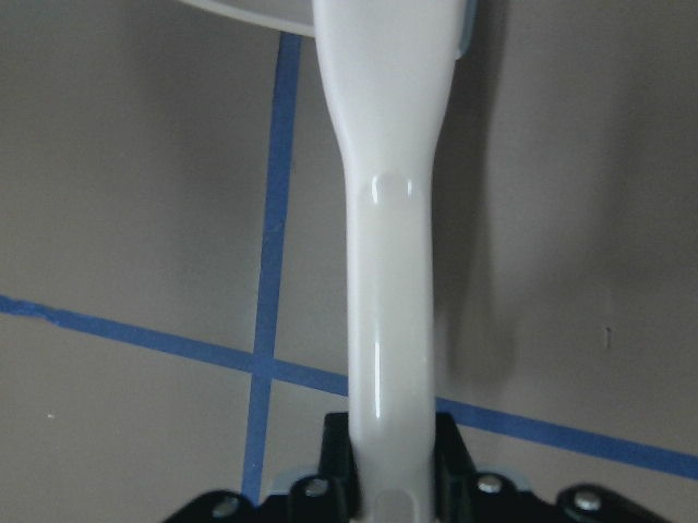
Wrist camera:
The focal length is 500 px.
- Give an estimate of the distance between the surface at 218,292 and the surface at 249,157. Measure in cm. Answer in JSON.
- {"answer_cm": 6.3}
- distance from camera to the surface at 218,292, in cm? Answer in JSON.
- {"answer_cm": 22.9}
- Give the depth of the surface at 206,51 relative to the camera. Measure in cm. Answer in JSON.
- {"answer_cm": 20.9}
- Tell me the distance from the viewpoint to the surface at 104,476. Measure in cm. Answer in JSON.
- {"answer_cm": 26.6}
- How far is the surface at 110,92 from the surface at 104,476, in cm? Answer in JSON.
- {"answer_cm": 19.6}
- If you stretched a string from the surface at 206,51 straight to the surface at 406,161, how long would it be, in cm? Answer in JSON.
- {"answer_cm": 12.0}
